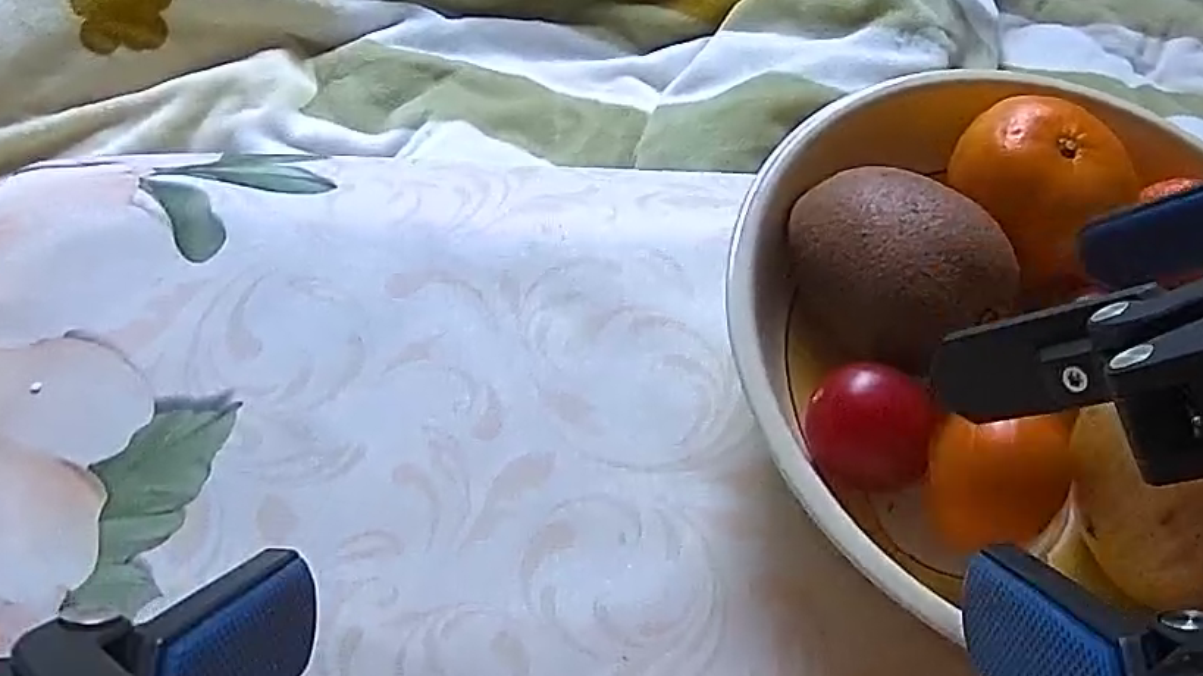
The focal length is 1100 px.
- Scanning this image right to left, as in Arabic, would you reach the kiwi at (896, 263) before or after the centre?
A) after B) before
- B) before
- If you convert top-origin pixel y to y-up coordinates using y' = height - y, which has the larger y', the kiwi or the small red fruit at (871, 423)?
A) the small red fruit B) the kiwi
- B) the kiwi
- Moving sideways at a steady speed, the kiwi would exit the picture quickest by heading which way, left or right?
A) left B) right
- B) right
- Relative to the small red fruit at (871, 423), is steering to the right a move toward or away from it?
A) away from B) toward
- B) toward
